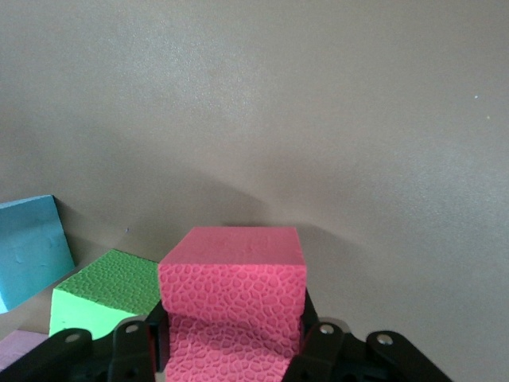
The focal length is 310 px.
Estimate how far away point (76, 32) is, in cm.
19.8
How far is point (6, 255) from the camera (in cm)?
18.5
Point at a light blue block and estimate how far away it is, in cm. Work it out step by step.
Location: (28, 247)
Edge pixels: (37, 196), (37, 293)
Apparent span = 293 - 196 = 97 px
True span ~ 6.5 cm
Depth = focal length * true span / apparent span = 310 * 6.5 / 97 = 20.8 cm
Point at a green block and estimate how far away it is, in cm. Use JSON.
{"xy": [104, 293], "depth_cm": 18.3}
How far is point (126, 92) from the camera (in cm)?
20.3
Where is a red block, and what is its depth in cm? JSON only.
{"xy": [233, 295], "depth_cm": 12.7}
